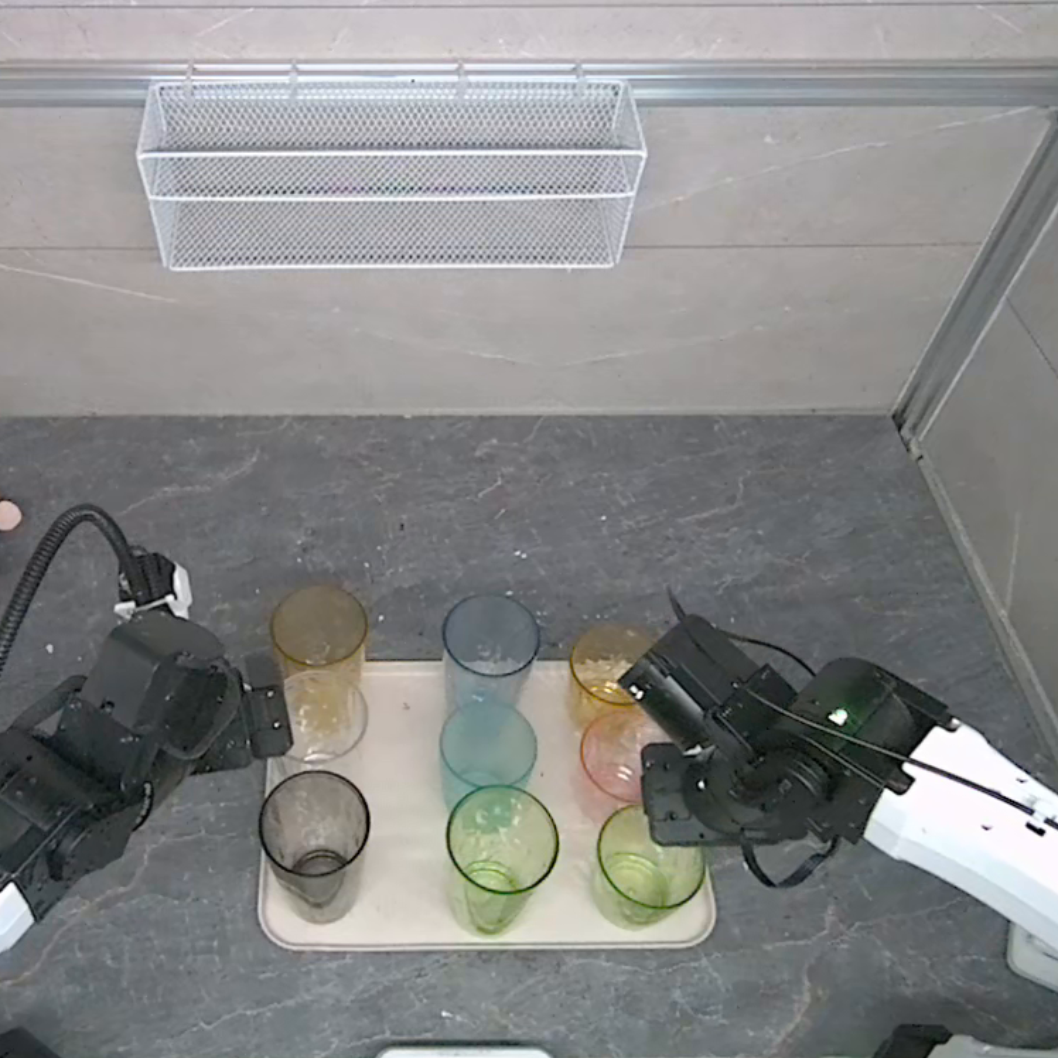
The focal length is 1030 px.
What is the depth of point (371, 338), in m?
1.19
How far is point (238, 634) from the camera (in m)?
1.05
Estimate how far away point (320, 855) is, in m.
0.89
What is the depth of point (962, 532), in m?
1.20
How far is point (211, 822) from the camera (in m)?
0.92
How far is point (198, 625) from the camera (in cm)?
59.3
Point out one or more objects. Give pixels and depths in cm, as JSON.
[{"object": "tall green glass", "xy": [508, 825], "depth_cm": 76.1}, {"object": "tall amber yellow glass", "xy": [314, 627], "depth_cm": 86.6}, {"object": "teal glass", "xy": [480, 744], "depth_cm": 96.3}, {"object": "blue glass", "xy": [491, 648], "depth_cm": 94.1}, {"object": "dark grey smoked glass", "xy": [311, 846], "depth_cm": 88.6}, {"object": "white wire mesh basket", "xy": [543, 183], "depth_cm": 90.5}]
